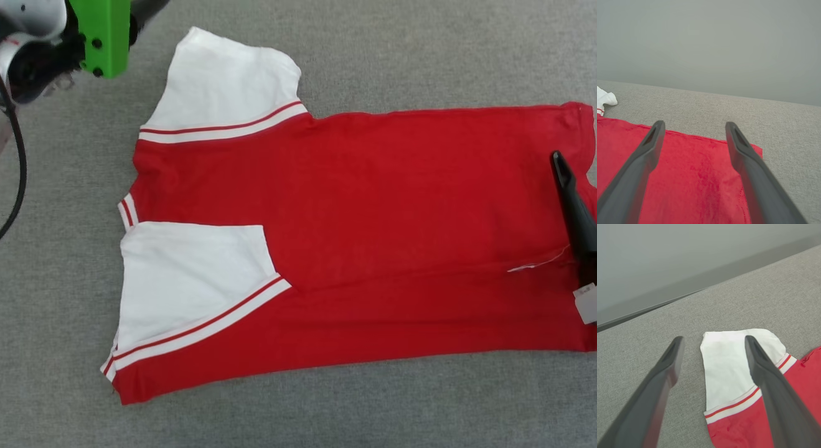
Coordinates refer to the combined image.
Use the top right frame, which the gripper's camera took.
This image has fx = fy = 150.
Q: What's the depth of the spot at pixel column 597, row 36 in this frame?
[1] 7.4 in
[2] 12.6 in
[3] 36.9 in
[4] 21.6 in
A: 4
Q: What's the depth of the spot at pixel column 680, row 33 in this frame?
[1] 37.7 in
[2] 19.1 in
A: 2
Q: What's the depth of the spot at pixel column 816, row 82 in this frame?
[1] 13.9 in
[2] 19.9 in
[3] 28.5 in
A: 2
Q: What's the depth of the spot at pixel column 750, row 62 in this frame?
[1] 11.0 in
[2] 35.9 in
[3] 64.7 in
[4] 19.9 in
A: 4
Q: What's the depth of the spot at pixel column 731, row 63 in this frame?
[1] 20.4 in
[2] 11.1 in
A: 1
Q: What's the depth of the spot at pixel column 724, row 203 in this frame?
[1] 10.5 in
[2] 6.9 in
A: 2
